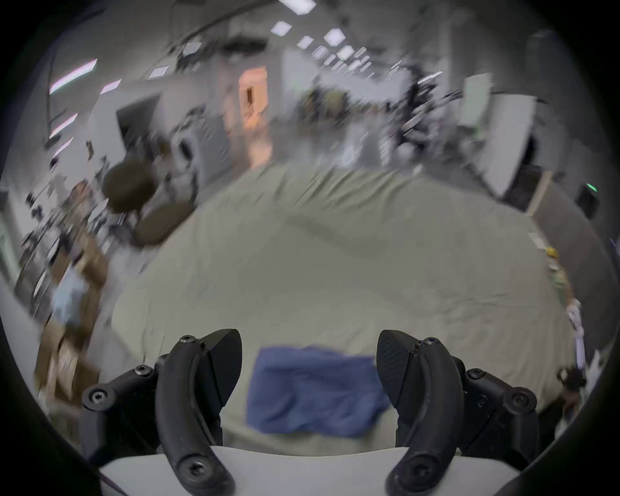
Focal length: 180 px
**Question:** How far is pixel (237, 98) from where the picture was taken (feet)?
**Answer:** Roughly 16.1 ft.

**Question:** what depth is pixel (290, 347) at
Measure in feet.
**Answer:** Roughly 1.1 ft.

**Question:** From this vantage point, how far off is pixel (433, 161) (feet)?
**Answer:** Roughly 8.4 ft.

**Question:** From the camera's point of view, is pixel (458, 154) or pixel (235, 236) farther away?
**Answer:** Pixel (458, 154).

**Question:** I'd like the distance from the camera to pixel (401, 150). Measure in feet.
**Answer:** Roughly 8.6 ft.

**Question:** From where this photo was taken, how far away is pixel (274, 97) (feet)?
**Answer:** Roughly 16.1 ft.

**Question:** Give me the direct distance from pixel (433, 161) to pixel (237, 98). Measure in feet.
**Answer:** Roughly 22.0 ft.

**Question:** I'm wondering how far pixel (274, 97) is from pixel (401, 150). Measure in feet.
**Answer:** Roughly 16.7 ft.

